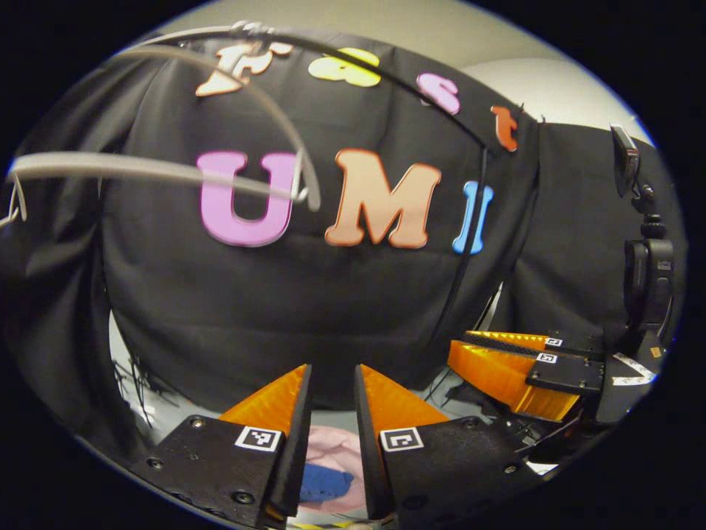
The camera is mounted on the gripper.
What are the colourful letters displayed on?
A black cloth backdrop

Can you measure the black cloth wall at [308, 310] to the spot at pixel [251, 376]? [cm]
38.7 cm

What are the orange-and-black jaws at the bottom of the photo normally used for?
They are used to grip and pick up objects.

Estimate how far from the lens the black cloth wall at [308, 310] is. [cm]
67.2 cm

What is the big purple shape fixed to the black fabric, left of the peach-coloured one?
A letter U

